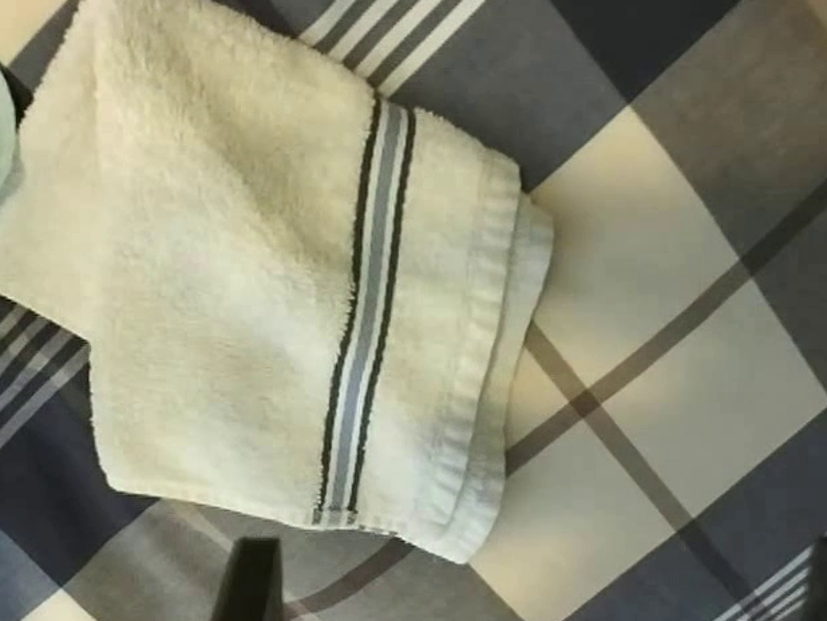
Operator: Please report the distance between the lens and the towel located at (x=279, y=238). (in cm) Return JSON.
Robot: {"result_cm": 35.4}
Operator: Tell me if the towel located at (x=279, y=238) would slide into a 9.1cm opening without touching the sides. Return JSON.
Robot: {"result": false}
